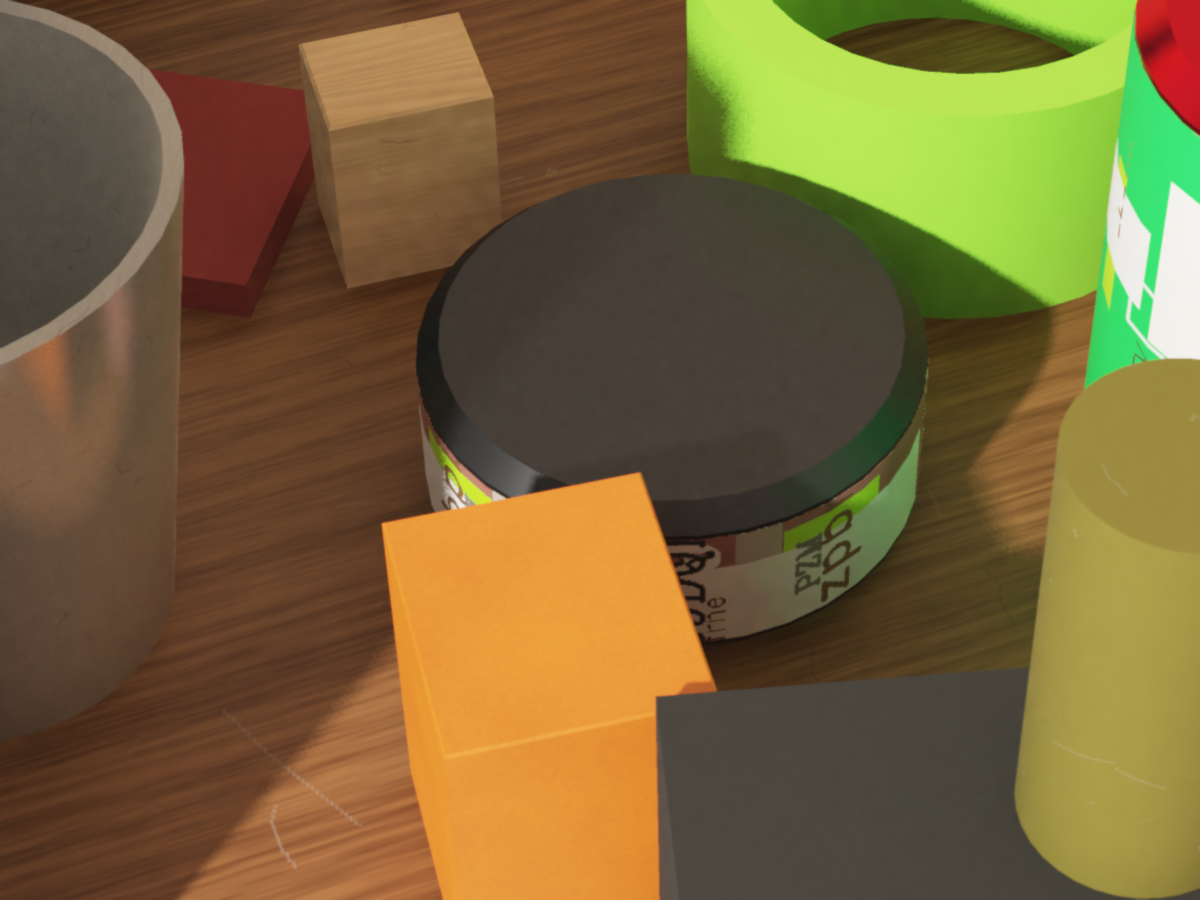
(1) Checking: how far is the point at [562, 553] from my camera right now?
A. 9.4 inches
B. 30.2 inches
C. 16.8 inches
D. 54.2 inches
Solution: C
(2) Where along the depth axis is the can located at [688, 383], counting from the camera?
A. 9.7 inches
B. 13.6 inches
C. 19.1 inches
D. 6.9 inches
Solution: C
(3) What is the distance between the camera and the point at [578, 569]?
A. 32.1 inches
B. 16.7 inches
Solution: B
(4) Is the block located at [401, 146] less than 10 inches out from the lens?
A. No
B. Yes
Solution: A
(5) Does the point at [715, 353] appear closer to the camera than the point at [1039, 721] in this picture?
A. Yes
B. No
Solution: B
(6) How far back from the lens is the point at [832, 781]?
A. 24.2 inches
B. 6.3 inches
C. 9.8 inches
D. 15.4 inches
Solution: D
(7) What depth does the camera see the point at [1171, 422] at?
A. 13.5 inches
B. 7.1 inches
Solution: A
